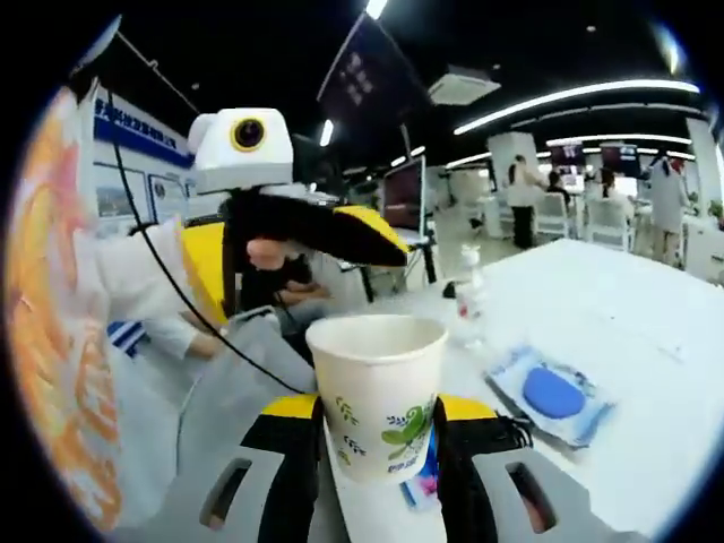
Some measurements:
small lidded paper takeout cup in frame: nope
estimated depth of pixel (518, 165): 2.502 metres
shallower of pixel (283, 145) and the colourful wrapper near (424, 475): pixel (283, 145)
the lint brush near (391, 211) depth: not in view
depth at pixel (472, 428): 0.071 metres
